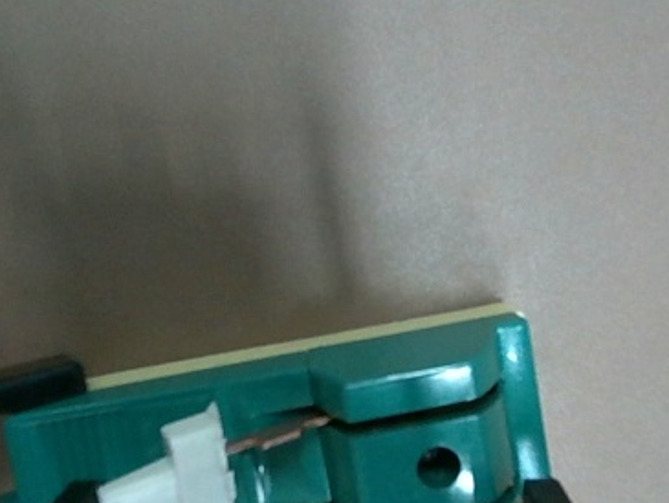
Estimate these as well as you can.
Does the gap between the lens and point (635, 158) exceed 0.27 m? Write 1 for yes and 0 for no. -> 0
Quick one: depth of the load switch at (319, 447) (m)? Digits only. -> 0.154
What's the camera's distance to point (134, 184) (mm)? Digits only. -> 179
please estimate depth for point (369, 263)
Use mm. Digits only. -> 183
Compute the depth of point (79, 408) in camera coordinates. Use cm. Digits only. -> 15.6
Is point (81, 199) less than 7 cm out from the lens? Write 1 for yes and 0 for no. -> 0
